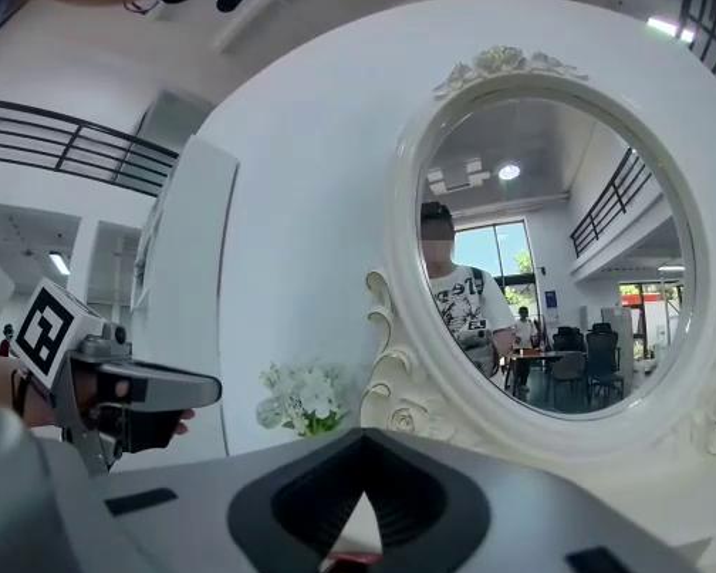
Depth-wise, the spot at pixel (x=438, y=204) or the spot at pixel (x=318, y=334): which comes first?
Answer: The spot at pixel (x=438, y=204).
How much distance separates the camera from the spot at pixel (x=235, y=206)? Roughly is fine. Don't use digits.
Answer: Seventy-nine centimetres.
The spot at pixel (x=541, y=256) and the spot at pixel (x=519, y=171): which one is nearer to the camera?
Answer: The spot at pixel (x=541, y=256).
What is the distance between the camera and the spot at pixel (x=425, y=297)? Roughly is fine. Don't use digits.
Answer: Twenty-eight centimetres.
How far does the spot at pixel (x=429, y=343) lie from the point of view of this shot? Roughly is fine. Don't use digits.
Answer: Twenty-seven centimetres.
